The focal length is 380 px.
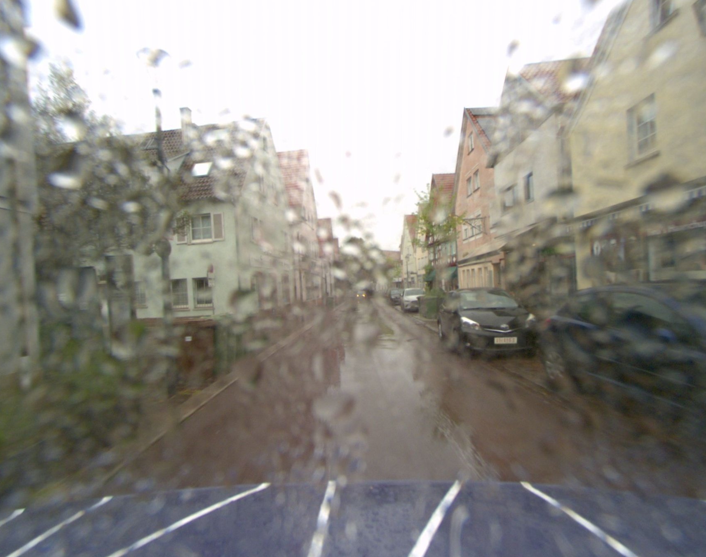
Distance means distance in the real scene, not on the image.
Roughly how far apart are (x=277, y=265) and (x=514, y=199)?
533 inches

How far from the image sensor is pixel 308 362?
872cm

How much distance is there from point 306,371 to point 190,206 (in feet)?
43.2

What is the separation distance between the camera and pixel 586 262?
42.1 ft

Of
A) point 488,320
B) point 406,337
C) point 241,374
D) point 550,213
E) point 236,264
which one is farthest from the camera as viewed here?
point 236,264

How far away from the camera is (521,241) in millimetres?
17884

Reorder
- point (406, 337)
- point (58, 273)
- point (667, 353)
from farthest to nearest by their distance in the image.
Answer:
point (406, 337) > point (58, 273) > point (667, 353)

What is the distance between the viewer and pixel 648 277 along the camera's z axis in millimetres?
10158

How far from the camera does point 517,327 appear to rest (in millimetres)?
7631

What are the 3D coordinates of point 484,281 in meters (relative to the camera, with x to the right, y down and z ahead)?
(8.63, 0.26, 25.38)

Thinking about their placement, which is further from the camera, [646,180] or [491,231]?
[491,231]

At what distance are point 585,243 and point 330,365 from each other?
983cm

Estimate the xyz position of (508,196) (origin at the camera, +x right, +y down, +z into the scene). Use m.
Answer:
(7.82, -4.15, 19.75)

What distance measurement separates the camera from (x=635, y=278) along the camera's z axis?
10.6 meters

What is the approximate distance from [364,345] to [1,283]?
27.4ft

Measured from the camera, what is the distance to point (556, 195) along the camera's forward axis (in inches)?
574

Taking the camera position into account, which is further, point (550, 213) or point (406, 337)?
point (550, 213)

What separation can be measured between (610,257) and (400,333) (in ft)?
22.8

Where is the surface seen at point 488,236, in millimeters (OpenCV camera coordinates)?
(8327, -2515, 23897)

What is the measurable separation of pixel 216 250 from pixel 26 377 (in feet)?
40.7

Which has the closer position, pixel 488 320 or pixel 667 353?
pixel 667 353

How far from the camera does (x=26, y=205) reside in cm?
582

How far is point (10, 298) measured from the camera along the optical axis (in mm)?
5397
